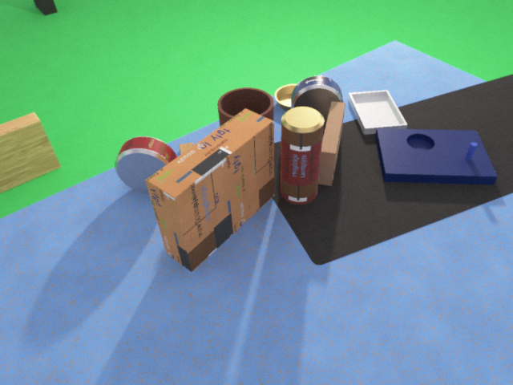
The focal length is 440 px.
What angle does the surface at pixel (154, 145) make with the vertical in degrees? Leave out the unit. 65
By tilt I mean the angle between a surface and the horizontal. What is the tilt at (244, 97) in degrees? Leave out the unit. 89
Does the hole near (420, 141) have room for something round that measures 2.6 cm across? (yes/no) yes
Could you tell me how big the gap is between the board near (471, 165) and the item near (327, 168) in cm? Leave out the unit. 5.5
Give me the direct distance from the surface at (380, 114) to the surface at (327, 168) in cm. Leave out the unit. 20.8
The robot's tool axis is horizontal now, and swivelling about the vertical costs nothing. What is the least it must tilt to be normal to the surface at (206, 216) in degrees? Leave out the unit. 0
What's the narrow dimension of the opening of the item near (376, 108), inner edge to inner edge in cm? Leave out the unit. 6.5
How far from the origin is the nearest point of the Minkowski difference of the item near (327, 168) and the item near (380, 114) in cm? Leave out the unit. 3.7
